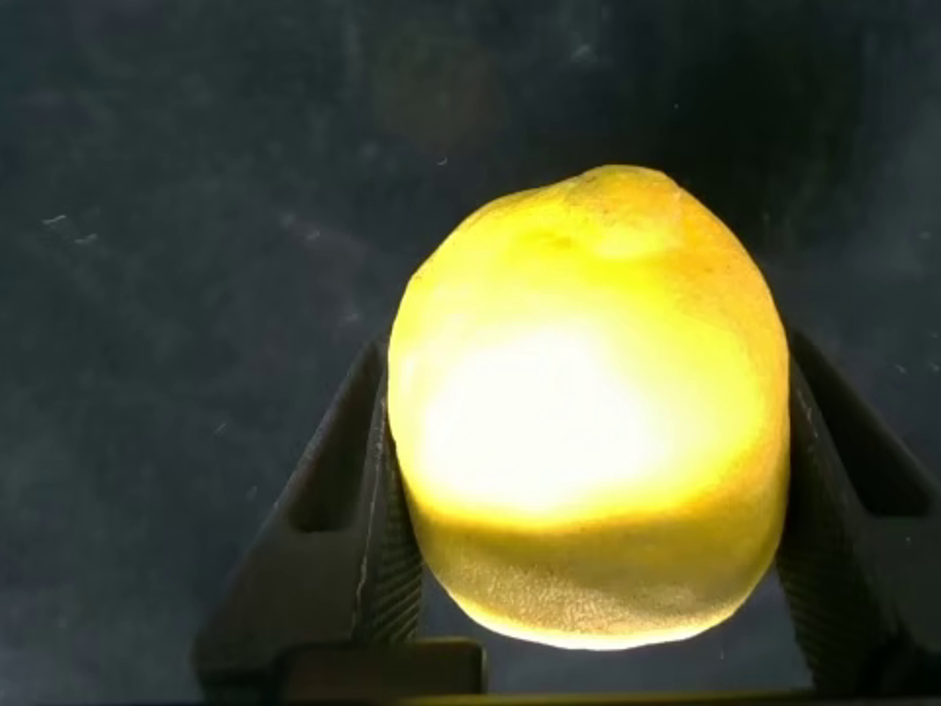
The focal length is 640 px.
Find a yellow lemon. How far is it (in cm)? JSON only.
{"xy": [589, 352], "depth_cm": 7.7}
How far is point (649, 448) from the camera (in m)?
0.078
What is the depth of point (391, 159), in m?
0.122
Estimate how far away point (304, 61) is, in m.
0.111
